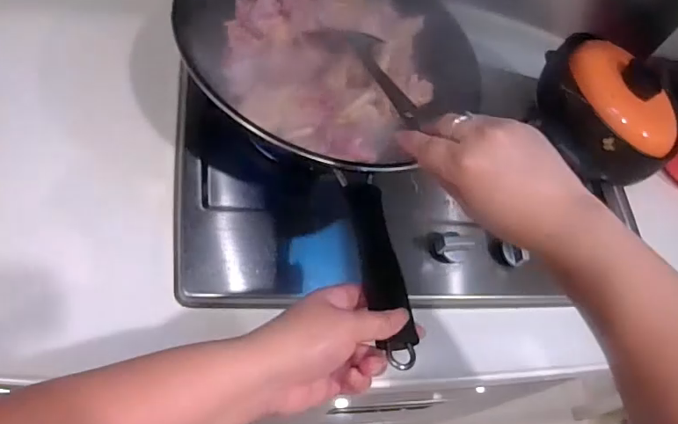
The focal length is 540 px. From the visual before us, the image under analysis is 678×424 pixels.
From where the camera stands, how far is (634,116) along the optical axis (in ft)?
2.07

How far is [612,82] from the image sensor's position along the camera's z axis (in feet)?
2.06

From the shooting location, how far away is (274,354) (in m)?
0.30

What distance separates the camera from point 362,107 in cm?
58.8

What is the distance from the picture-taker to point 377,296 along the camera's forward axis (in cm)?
38.1

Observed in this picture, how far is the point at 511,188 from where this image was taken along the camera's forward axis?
30.2 cm

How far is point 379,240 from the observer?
1.352 feet

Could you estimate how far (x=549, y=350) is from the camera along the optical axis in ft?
2.17

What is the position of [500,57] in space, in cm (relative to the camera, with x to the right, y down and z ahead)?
(26.2, -25.3, 82.7)

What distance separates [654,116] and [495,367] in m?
0.40

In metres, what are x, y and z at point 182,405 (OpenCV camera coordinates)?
(-0.085, 0.105, 0.275)

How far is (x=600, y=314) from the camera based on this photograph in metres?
0.28

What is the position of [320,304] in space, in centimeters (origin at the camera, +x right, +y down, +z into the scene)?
(-1.1, 5.7, 33.0)
